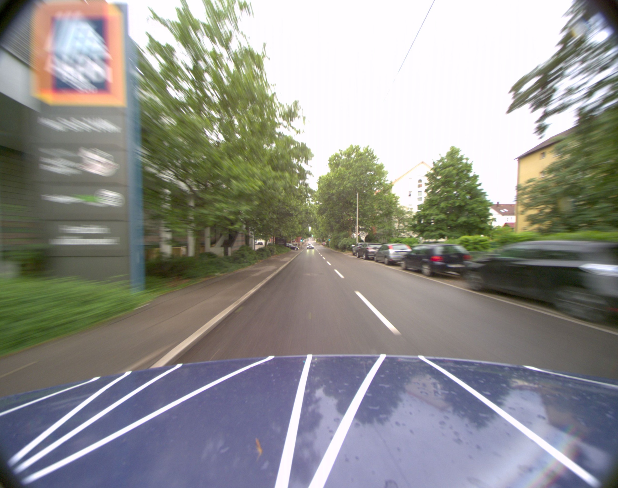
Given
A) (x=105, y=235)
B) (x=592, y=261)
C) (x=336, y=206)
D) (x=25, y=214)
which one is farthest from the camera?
(x=336, y=206)

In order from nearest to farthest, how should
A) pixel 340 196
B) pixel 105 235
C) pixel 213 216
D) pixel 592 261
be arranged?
pixel 592 261 → pixel 105 235 → pixel 213 216 → pixel 340 196

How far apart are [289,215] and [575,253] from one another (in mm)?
17755

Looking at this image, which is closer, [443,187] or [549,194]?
[549,194]

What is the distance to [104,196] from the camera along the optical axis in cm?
543

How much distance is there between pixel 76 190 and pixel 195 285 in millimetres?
4254

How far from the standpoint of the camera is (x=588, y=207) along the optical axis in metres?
17.3

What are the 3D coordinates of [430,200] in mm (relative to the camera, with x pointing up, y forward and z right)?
(5891, 27639, 15349)

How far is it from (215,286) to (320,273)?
5.71 m

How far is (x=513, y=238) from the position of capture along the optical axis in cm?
1299

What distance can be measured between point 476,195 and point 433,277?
23.4 meters

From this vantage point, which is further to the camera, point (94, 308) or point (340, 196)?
point (340, 196)

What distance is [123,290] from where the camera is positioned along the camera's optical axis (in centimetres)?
551

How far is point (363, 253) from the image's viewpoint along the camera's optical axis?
19989 mm

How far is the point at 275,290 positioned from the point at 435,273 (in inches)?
261

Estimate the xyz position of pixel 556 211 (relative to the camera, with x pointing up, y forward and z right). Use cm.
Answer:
(256, 1588, 1801)

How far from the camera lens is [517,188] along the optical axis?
17.9 metres

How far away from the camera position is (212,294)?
22.8ft

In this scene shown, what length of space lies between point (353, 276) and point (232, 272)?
6274 mm

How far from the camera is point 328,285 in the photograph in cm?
873

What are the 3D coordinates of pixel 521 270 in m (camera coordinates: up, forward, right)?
(-0.58, 5.15, 5.00)

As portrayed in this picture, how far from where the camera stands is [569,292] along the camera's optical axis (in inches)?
167

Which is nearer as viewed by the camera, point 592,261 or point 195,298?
point 592,261
